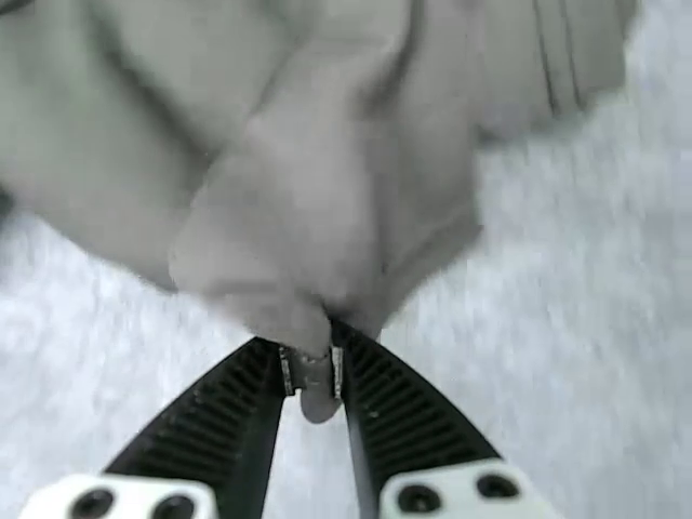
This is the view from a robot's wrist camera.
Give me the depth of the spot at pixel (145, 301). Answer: Depth: 18.6 centimetres.
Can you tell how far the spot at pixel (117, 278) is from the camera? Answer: 18.4 centimetres or so.
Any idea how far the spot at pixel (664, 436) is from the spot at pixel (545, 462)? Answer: About 4.8 centimetres apart.
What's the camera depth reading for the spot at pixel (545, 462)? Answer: I'd estimate 20.6 centimetres.
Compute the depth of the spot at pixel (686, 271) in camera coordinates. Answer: Estimated at 17.6 centimetres.
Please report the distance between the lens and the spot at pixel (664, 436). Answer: It's about 19.9 centimetres away.
